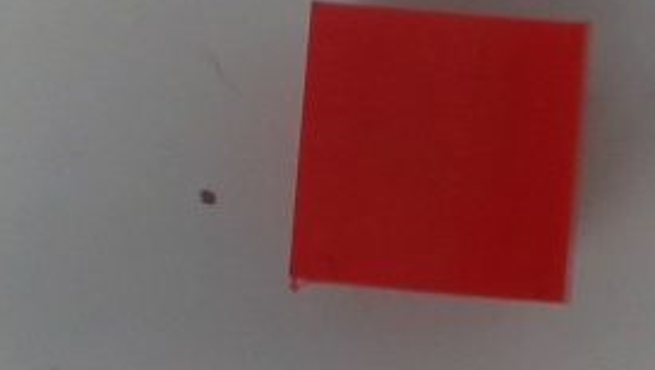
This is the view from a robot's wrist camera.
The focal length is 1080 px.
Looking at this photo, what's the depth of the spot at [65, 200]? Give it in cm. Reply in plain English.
The spot at [65, 200] has a depth from the camera of 24.8 cm.
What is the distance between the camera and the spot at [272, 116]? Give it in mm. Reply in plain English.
Relative to the camera, the spot at [272, 116] sits at a depth of 244 mm.
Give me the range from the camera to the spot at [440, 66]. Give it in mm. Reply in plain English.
From where the picture was taken, the spot at [440, 66] is about 193 mm away.
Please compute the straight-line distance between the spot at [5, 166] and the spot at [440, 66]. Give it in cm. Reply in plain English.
The Euclidean distance from the spot at [5, 166] to the spot at [440, 66] measures 10.9 cm.
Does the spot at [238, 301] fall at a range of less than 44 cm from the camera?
Yes
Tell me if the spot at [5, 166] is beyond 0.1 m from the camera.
Yes
